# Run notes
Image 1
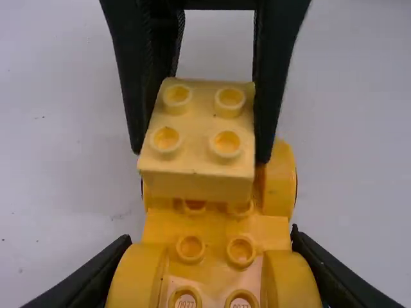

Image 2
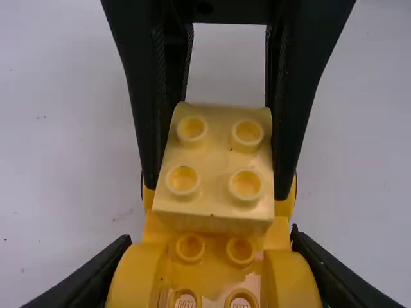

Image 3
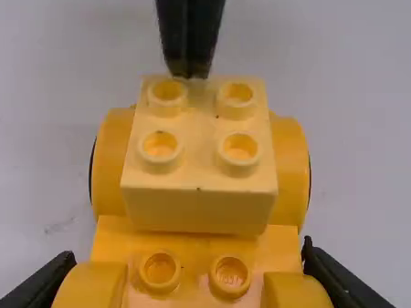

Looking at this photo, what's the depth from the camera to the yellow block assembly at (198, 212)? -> 7.8 centimetres, roughly.
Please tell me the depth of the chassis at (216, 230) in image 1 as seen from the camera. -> It's roughly 8.6 centimetres from the lens.
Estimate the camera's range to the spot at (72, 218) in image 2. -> About 11.1 centimetres.
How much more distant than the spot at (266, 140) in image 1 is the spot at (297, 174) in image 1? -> 5.3 centimetres more distance.
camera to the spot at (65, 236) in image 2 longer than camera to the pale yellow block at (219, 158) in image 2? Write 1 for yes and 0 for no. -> 1
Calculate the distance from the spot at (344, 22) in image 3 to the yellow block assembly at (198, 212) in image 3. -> Roughly 15.3 centimetres in a straight line.
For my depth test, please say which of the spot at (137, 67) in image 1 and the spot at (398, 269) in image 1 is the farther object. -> The spot at (398, 269) in image 1, it's more distant.
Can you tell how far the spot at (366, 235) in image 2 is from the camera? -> Roughly 10.9 centimetres from the viewpoint.
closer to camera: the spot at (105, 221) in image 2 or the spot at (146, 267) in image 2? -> The spot at (146, 267) in image 2 is closest.
